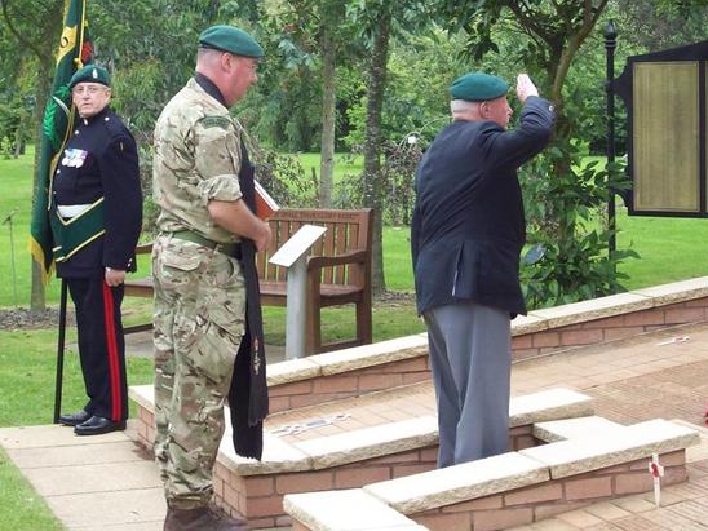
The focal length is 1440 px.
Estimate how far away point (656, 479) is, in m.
5.71
